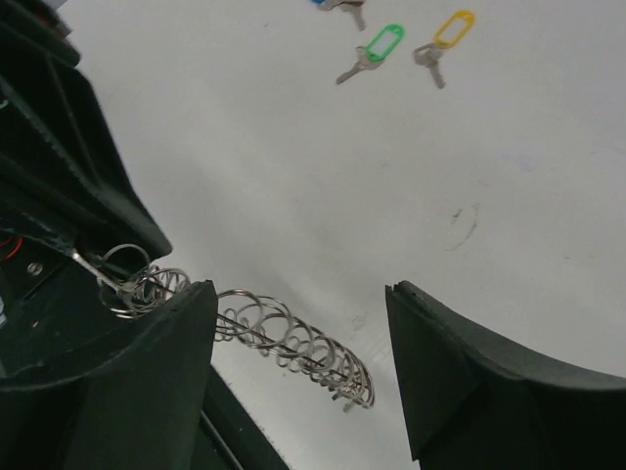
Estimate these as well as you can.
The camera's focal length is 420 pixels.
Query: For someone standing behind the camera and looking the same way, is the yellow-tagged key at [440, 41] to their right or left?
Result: right
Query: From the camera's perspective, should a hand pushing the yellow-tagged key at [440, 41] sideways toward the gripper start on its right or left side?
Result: right
